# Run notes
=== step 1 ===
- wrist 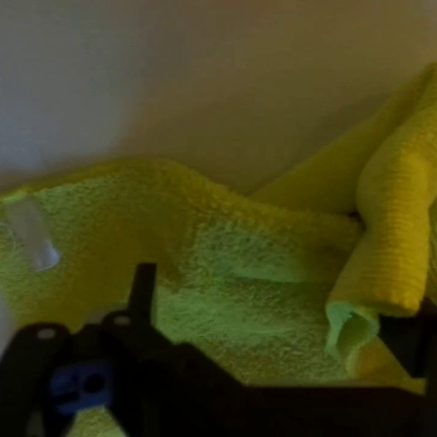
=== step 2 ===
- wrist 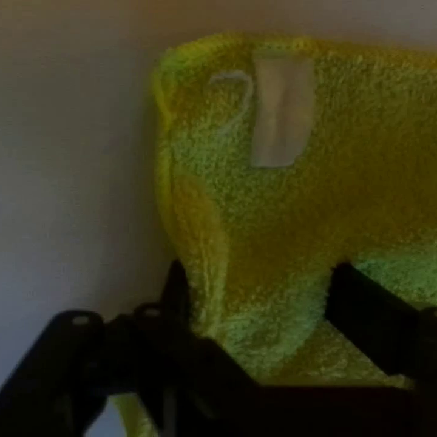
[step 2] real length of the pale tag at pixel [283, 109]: 4.0 cm
